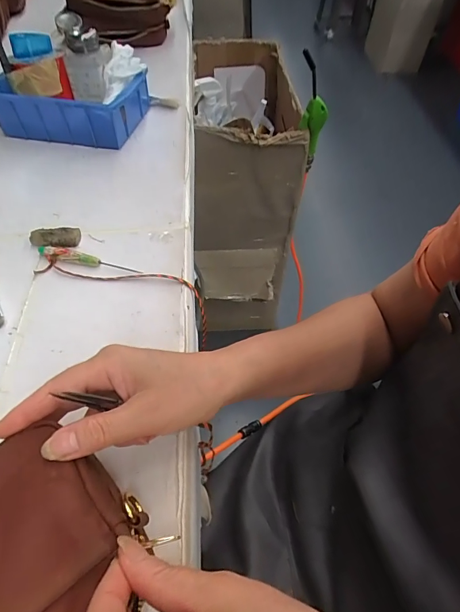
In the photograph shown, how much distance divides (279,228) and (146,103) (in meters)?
0.397

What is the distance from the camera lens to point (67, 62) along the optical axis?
52.3 cm

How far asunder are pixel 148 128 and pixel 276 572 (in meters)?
0.603

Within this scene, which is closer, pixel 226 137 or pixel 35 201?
pixel 35 201

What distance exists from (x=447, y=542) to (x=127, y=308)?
0.984 ft

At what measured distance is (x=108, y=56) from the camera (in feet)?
1.794

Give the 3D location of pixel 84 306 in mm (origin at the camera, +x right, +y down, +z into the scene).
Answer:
(-142, 1, 369)

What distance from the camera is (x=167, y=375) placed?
0.771ft

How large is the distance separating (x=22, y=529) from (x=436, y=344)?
27.7cm

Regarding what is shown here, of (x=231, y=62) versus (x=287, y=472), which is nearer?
(x=287, y=472)

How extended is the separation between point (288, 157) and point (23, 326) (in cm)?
57.9

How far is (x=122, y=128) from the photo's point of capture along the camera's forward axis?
536mm

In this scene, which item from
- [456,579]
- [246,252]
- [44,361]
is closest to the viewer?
[456,579]

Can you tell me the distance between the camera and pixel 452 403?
226 mm

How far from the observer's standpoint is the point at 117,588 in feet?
0.576

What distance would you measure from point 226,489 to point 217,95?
902mm

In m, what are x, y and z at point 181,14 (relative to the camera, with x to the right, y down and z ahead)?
(-0.109, -0.653, 0.844)

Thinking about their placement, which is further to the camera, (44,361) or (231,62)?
(231,62)

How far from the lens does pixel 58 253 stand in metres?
0.396

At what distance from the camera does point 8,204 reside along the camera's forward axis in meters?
0.511

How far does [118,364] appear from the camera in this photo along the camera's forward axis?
234 mm

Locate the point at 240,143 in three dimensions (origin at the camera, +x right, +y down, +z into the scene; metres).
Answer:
(0.019, -0.303, 0.705)

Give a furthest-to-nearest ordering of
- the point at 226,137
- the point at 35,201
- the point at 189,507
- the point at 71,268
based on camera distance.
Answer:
the point at 226,137 > the point at 35,201 > the point at 71,268 > the point at 189,507
